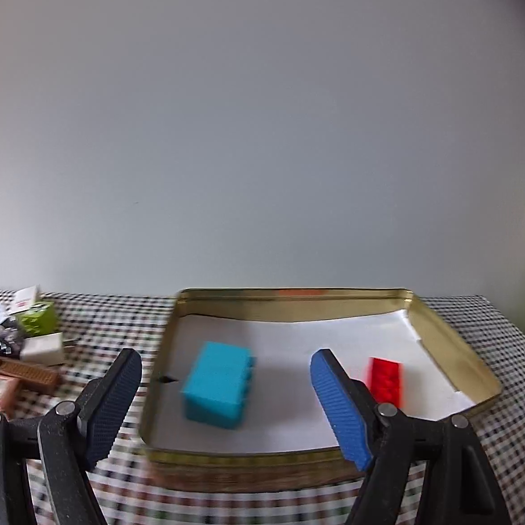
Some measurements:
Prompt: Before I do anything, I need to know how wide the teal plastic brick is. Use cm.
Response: 4.4 centimeters

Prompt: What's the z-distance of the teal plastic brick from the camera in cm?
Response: Approximately 18.2 centimeters.

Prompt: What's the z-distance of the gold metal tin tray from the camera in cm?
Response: Its depth is about 21.0 centimeters.

